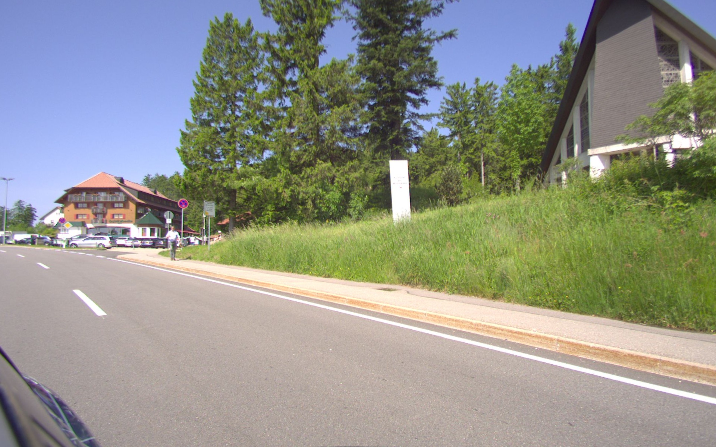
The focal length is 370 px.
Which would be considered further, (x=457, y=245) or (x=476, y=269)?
(x=457, y=245)

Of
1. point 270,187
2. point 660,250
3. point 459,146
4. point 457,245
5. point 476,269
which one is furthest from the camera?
point 459,146

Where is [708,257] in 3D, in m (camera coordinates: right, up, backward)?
(5.82, -0.55, -6.08)

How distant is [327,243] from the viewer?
47.0 ft

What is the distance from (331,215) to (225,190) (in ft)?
34.4

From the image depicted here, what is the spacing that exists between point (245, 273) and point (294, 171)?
45.5 ft

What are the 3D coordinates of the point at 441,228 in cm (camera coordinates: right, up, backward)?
(252, -16, -1050)

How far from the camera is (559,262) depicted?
747 centimetres

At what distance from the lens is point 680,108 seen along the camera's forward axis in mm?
6976

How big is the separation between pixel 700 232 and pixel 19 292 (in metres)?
14.5

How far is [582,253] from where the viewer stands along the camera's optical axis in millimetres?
7303

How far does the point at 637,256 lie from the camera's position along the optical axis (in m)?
6.70

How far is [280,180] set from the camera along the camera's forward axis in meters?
25.5

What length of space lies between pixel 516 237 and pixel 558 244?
4.88ft

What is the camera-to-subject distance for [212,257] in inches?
742

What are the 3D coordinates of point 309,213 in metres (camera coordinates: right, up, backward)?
(-2.84, 0.55, -24.75)

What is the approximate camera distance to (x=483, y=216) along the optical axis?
35.3 ft

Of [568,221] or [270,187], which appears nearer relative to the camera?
[568,221]

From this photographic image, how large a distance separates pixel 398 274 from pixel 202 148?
23472mm

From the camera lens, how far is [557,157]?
98.0 feet

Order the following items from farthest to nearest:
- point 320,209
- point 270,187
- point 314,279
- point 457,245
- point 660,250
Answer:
point 320,209 > point 270,187 > point 314,279 > point 457,245 > point 660,250

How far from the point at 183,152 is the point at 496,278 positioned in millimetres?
25390

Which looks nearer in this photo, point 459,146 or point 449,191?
point 449,191
